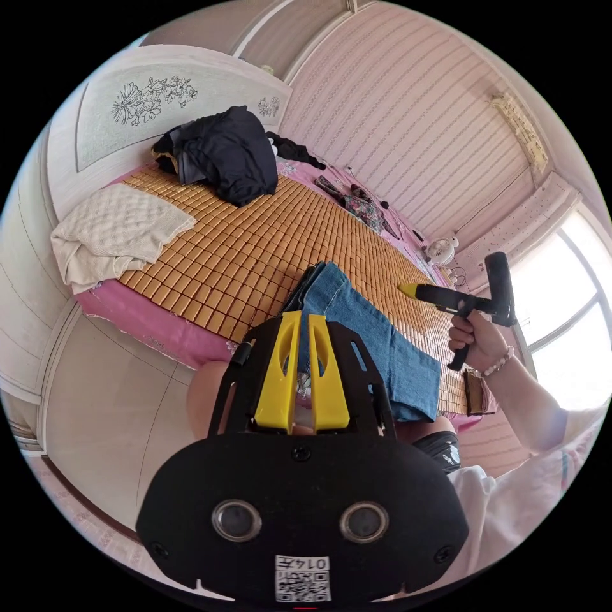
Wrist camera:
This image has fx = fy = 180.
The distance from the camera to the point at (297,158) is 108.2 centimetres.
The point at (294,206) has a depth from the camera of 67.3 centimetres.
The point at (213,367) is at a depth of 30.2 centimetres.
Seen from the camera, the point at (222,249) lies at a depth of 40.8 centimetres.
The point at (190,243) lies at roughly 37.1 centimetres from the camera.
